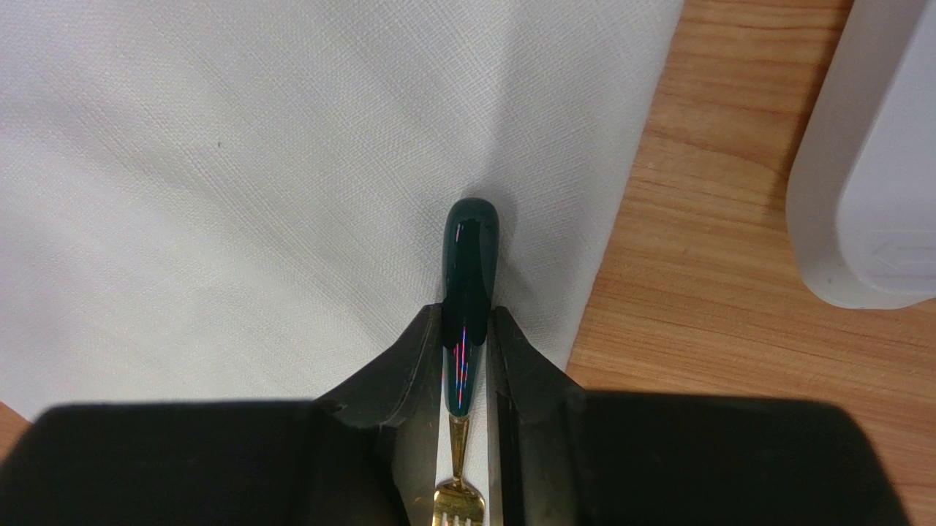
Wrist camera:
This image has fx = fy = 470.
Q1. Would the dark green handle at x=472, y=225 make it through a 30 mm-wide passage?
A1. Yes

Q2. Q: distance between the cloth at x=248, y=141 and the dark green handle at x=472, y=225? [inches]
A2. It's about 2.7 in.

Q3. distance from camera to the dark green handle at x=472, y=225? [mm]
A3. Maybe 129 mm.

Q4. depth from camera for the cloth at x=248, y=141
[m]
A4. The cloth at x=248, y=141 sits about 0.134 m away.

